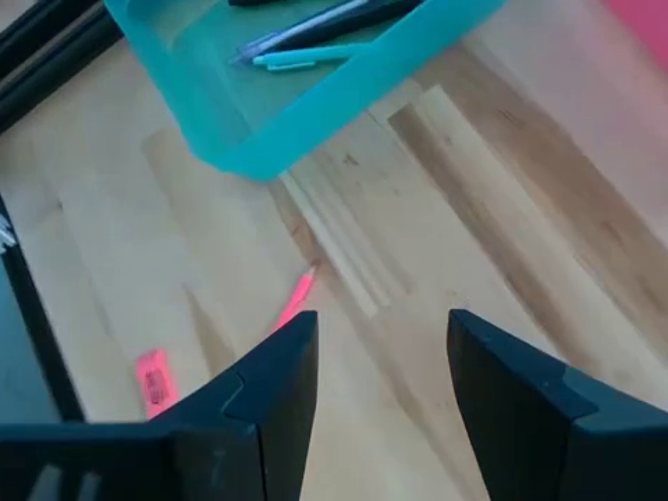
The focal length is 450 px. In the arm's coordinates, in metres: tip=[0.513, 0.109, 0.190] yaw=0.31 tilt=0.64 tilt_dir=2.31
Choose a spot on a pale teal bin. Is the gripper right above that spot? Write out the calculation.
Pale teal bin: at (235, 123)
Where the gripper would land: (452, 342)
Offset right in the picture ~ -0.159 m
Offset up in the picture ~ 0.172 m
Picture right, in the arm's axes = (cos(yaw), sin(yaw)) = (cos(0.31), sin(0.31)) = (0.952, 0.305)
Picture up, in the arm's axes = (-sin(yaw), cos(yaw)) = (-0.305, 0.952)
Move = offset right * picture right + offset up * picture up = -0.159 * (0.952, 0.305) + 0.172 * (-0.305, 0.952) = (-0.204, 0.115) m
Goal = tip + move = (0.513, 0.109) + (-0.204, 0.115) = (0.309, 0.224) m
Length of the move = sqrt((-0.204)**2 + 0.115**2) = 0.234 m
Lined up (within 0.02 m)? 0.234 >= 0.02, so no
